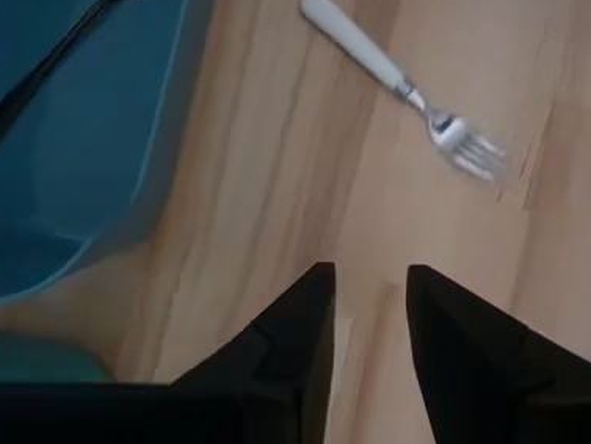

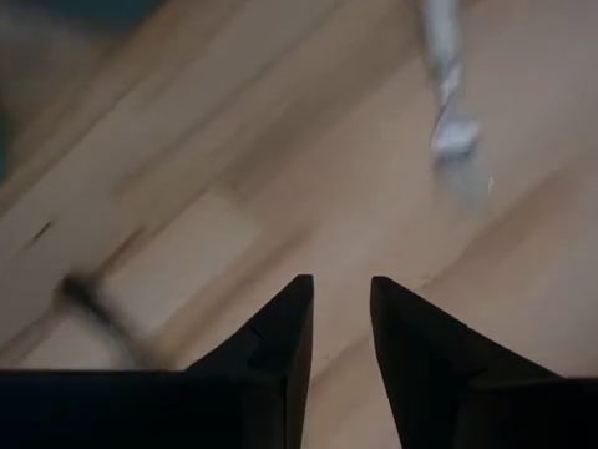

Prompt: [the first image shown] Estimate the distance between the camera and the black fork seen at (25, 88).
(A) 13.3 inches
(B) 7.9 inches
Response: (A) 13.3 inches

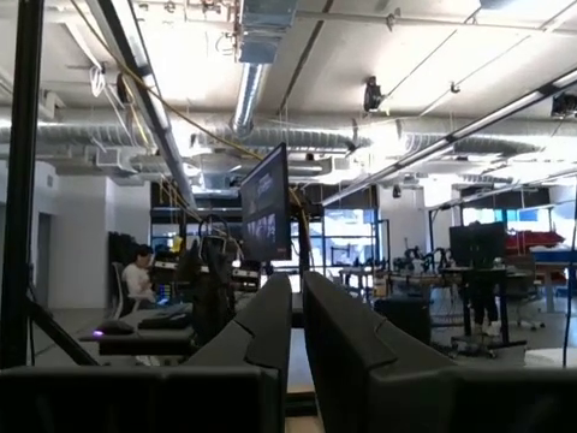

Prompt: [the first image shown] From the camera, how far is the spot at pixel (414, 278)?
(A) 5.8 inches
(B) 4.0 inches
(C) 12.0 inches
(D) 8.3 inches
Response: (B) 4.0 inches

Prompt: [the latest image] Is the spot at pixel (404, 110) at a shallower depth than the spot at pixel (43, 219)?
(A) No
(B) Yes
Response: (B) Yes

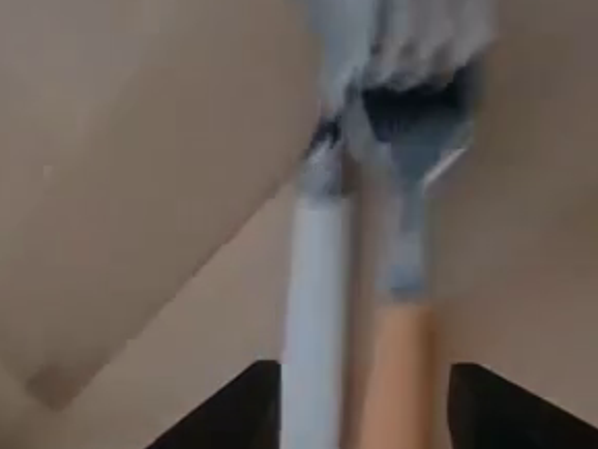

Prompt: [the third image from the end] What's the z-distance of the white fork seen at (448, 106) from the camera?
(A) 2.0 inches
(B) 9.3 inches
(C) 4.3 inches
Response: (B) 9.3 inches

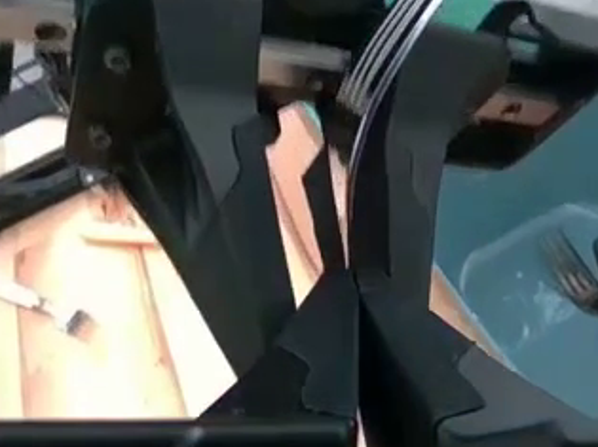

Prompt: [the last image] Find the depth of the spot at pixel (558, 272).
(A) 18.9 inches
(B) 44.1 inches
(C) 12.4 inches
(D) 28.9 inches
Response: (A) 18.9 inches

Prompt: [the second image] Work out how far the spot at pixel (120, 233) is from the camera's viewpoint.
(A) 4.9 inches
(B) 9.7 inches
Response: (B) 9.7 inches

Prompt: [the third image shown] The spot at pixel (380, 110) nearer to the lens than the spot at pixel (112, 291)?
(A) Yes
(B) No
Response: (A) Yes

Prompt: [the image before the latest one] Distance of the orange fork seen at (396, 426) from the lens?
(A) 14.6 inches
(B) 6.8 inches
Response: (B) 6.8 inches

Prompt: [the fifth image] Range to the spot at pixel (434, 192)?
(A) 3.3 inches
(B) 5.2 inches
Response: (B) 5.2 inches

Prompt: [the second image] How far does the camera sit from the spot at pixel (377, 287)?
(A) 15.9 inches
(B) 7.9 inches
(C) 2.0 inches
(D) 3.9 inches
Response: (D) 3.9 inches

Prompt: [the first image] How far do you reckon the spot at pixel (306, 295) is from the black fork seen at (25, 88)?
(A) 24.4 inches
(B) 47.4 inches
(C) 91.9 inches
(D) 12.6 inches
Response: (D) 12.6 inches

